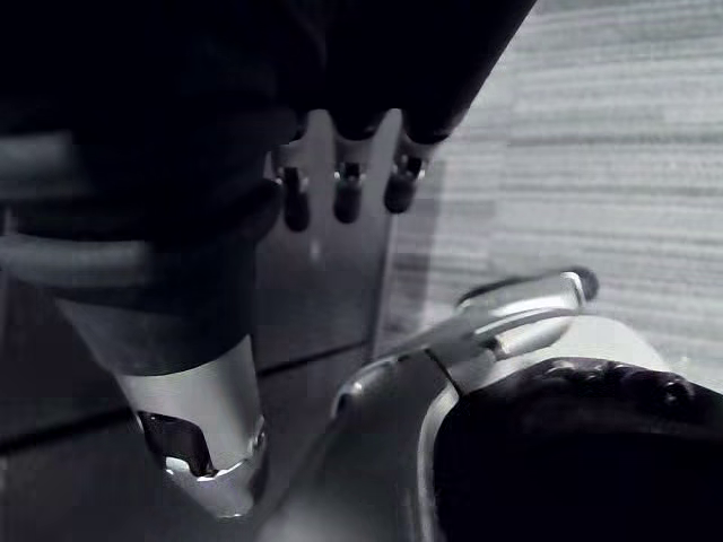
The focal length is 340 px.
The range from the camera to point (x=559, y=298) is 211 mm.
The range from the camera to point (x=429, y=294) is 615 mm.
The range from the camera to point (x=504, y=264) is 560 mm.
